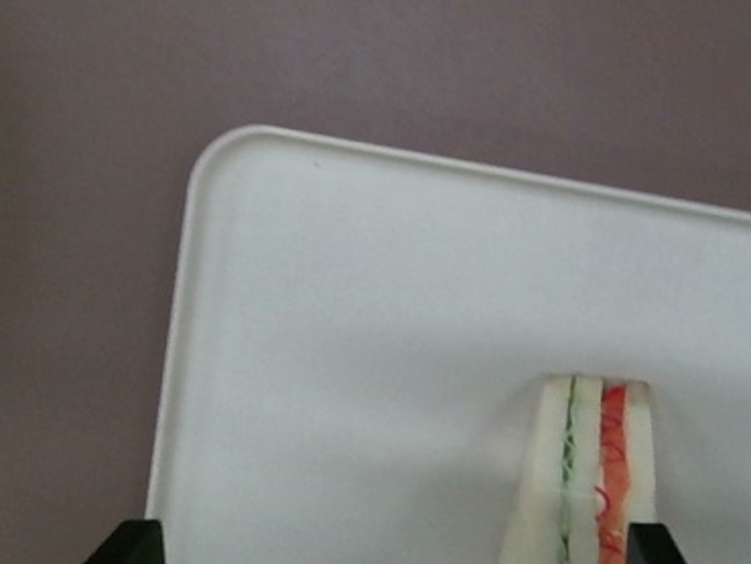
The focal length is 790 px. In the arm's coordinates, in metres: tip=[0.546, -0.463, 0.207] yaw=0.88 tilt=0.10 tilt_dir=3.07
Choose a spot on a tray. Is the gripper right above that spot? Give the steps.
Tray: at (380, 303)
Where the gripper would land: (457, 357)
Error right in the picture ≈ -0.035 m
Error up in the picture ≈ 0.025 m
Picture right, in the arm's axes = (cos(yaw), sin(yaw)) = (cos(0.88), sin(0.88)) = (0.637, 0.771)
Picture up, in the arm's axes = (-sin(yaw), cos(yaw)) = (-0.771, 0.637)
Move = error right × picture right + error up × picture up = -0.035 × (0.637, 0.771) + 0.025 × (-0.771, 0.637) = (-0.042, -0.011) m
Target = tip + move = (0.546, -0.463) + (-0.042, -0.011) = (0.504, -0.474) m
Length of the move = √((-0.042)² + (-0.011)²) = 0.043 m
Lined up (within 0.02 m)? 0.043 ≥ 0.02, so no
